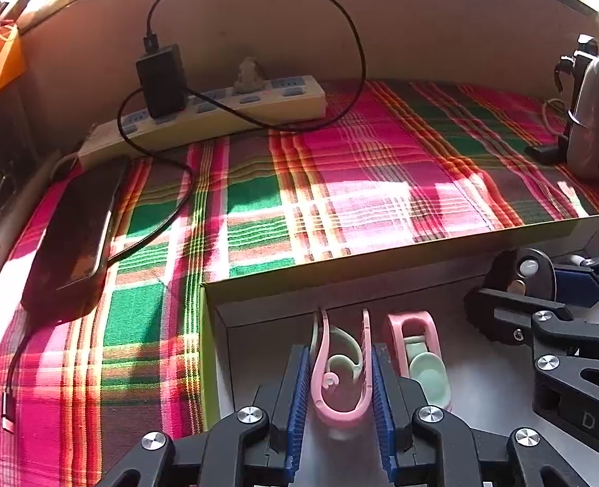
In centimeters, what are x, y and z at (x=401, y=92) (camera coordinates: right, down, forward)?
(11.9, -18.9, 34.9)

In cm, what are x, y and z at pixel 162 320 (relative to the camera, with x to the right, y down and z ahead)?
(-7.1, 3.8, 15.1)

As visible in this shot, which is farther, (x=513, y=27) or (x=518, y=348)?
(x=513, y=27)

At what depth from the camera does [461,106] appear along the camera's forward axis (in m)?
0.325

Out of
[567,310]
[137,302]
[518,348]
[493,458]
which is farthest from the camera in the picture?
[137,302]

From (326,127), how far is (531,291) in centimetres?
22.0

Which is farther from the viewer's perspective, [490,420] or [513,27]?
[513,27]

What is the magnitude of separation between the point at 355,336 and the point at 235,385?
0.056 metres

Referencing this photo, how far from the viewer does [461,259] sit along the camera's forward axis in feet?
0.450

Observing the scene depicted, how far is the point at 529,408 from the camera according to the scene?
0.100 m

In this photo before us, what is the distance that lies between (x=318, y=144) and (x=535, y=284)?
19.3cm

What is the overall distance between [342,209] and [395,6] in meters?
0.316

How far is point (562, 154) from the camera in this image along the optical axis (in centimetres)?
24.0

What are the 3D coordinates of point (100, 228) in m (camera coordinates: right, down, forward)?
(-0.136, -0.013, 0.188)

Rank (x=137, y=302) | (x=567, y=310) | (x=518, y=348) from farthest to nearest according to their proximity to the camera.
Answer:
(x=137, y=302), (x=518, y=348), (x=567, y=310)

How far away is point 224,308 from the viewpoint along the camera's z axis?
0.132 metres

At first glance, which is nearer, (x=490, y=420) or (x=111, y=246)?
(x=490, y=420)

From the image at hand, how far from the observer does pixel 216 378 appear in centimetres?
10.7

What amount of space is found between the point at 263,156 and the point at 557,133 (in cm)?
36.0

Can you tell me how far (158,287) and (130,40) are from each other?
334 millimetres

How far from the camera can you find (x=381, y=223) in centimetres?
18.5

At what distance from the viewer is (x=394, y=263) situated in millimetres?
131

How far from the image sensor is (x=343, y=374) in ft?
0.356
